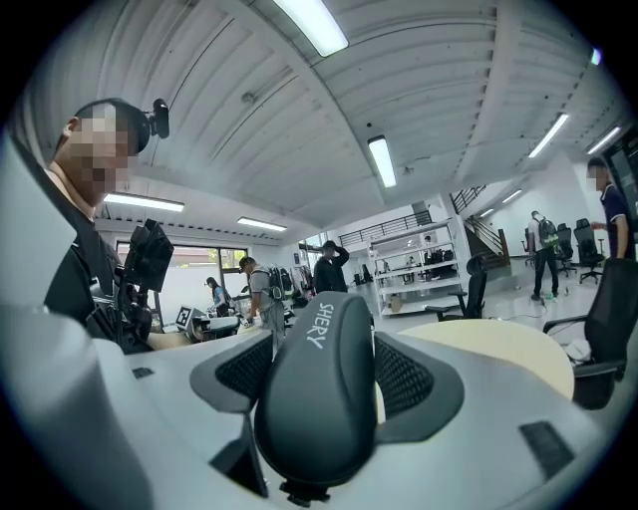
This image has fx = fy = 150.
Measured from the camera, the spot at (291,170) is 6.9 ft away.
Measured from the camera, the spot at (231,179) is 6.4 ft away.
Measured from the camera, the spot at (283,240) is 17.5 ft away.
